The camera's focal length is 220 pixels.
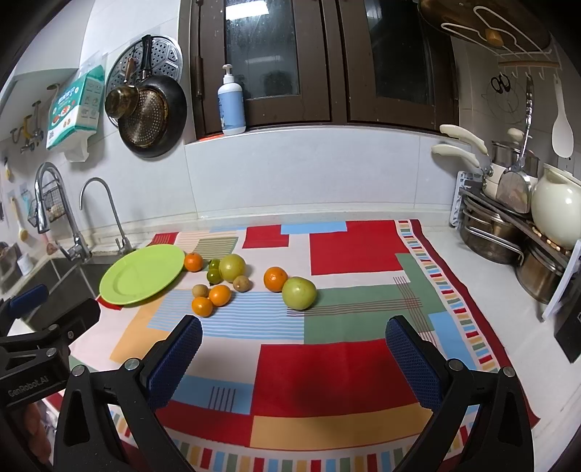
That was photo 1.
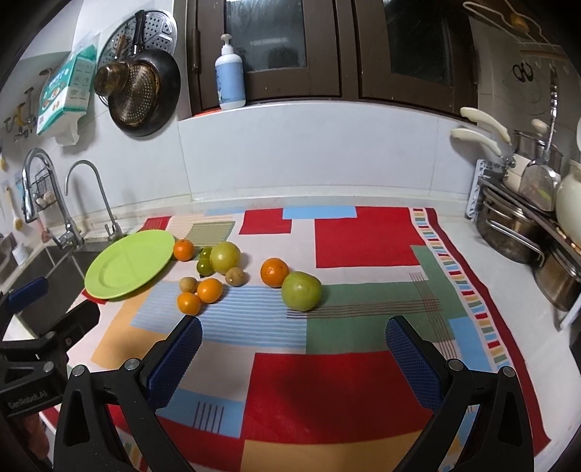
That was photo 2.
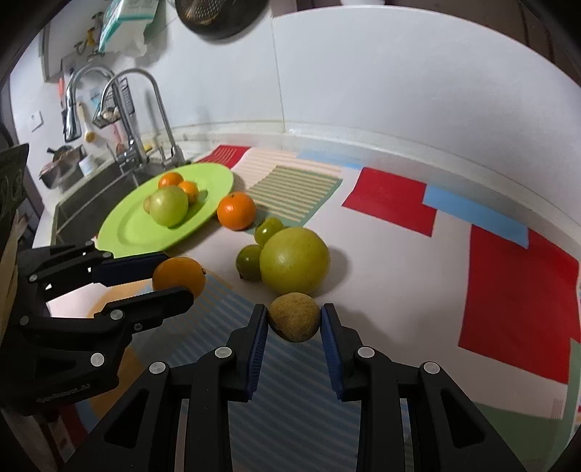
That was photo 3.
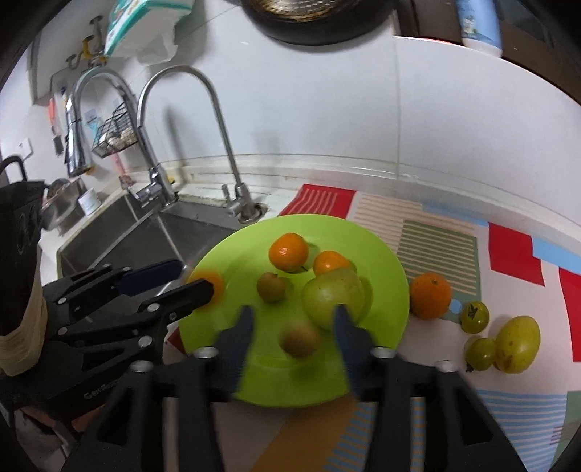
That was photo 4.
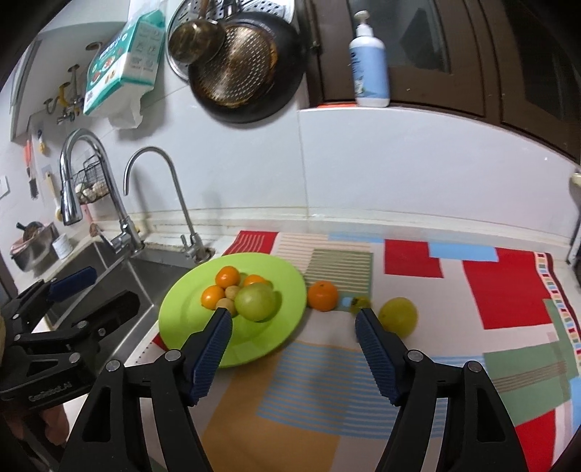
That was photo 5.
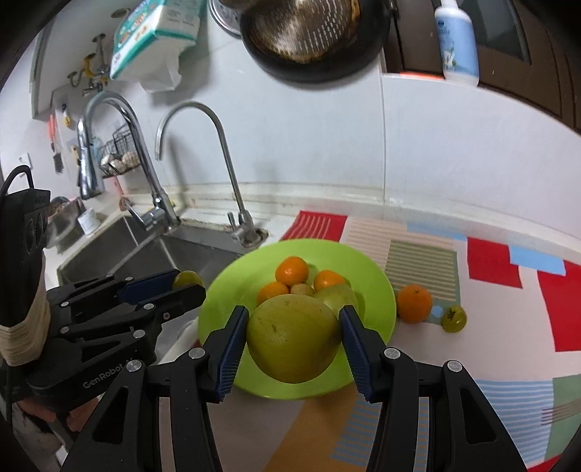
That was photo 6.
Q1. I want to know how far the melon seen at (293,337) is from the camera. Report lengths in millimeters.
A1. I'd estimate 93 millimeters.

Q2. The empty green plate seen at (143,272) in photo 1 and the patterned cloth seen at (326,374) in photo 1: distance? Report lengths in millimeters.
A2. The distance is about 432 millimeters.

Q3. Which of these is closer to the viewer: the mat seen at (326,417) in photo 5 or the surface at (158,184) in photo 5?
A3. The mat seen at (326,417) in photo 5 is nearer.

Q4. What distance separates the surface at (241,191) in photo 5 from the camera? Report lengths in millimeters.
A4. I'd estimate 451 millimeters.

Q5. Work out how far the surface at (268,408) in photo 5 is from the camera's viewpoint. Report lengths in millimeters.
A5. 184 millimeters from the camera.

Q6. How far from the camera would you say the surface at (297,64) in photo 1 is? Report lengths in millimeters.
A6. Approximately 426 millimeters.

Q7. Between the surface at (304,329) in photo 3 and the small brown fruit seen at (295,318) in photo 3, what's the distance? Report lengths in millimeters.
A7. ~8 millimeters

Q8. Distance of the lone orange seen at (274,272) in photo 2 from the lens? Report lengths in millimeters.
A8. I'd estimate 296 millimeters.

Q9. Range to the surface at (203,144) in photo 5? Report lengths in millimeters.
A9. It's roughly 409 millimeters from the lens.

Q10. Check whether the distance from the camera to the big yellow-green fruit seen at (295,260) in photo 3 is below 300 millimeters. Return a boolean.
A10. True

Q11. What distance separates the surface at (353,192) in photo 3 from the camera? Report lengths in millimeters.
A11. The surface at (353,192) in photo 3 sits about 255 millimeters away.

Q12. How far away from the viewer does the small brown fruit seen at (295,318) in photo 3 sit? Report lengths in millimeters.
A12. That's 108 millimeters.

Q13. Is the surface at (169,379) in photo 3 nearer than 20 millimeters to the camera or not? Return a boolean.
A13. False

